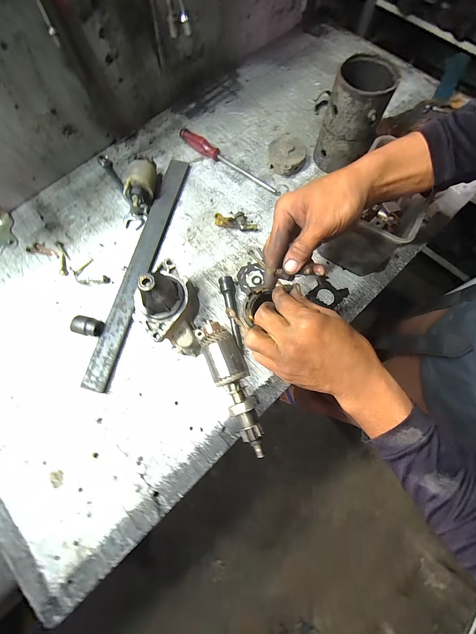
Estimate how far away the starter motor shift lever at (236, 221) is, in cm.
41.3
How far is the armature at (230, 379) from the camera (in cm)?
33.4
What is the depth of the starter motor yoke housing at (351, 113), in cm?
40.5
